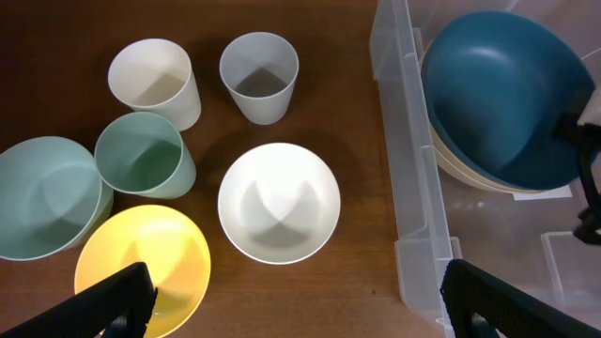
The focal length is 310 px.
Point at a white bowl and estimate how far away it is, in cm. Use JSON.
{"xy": [278, 202], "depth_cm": 34.4}
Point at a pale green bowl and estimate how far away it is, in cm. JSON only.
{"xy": [42, 212], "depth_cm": 32.6}
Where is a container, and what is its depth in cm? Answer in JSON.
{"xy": [413, 189], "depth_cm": 25.5}
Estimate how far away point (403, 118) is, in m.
0.28
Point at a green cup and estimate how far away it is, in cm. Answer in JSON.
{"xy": [142, 155], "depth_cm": 32.9}
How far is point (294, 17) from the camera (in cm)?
42.0
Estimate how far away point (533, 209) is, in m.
0.35
